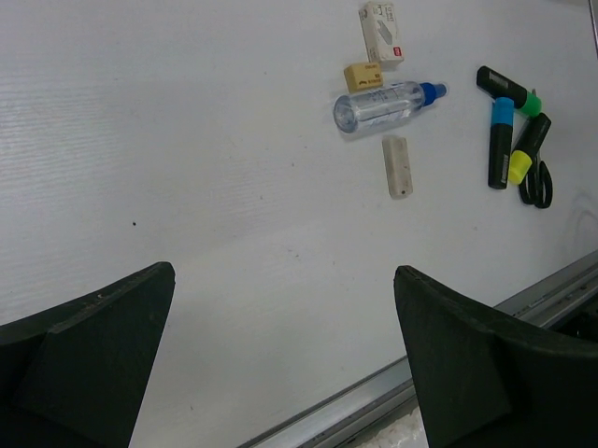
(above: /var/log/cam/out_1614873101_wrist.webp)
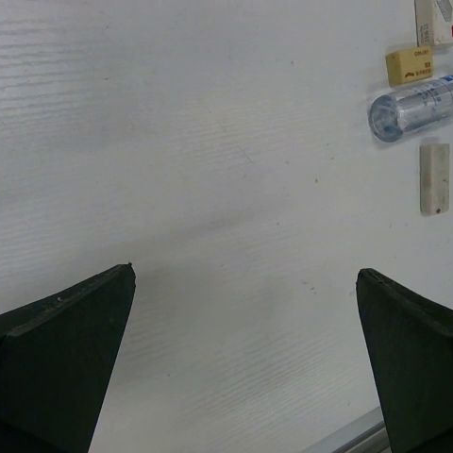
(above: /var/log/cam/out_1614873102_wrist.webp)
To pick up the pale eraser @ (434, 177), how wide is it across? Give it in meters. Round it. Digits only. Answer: 0.02
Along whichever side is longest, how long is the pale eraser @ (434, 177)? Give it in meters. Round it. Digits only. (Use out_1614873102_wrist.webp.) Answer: 0.05
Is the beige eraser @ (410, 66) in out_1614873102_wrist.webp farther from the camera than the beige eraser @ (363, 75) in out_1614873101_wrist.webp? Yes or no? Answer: No.
